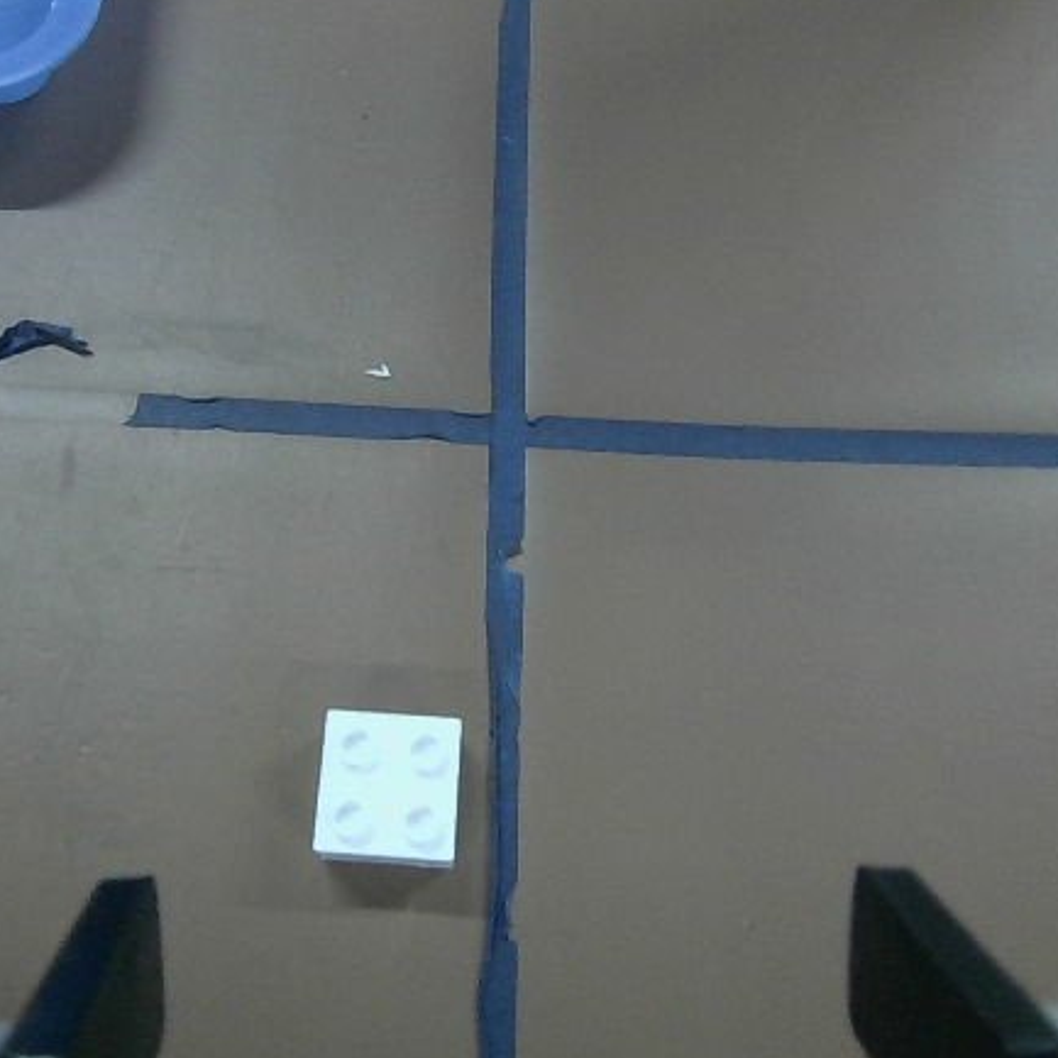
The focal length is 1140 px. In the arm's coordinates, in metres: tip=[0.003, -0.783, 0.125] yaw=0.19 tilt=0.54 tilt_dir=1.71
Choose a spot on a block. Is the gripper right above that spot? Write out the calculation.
Block: at (392, 766)
Where the gripper would land: (457, 942)
Offset right in the image: about -0.015 m
Offset up in the image: about 0.035 m
Image right, in the arm's axes = (cos(yaw), sin(yaw)) = (cos(0.19), sin(0.19)) = (0.982, 0.189)
Image up, in the arm's axes = (-sin(yaw), cos(yaw)) = (-0.189, 0.982)
Move = offset right * image right + offset up * image up = -0.015 * (0.982, 0.189) + 0.035 * (-0.189, 0.982) = (-0.021, 0.032) m
Goal = tip + move = (0.003, -0.783) + (-0.021, 0.032) = (-0.018, -0.751) m
Distance to move = sqrt((-0.021)^2 + 0.032^2) = 0.038 m
Lined up (within 0.02 m)? 0.038 >= 0.02, so no
